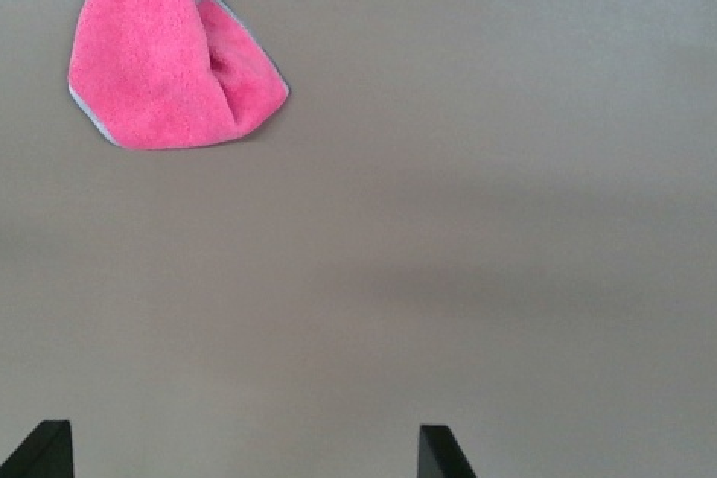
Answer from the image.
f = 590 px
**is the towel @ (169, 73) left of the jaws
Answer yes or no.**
yes

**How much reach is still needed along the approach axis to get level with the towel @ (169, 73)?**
around 37.2 cm

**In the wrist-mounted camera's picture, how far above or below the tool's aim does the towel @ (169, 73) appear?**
up 14.7 cm

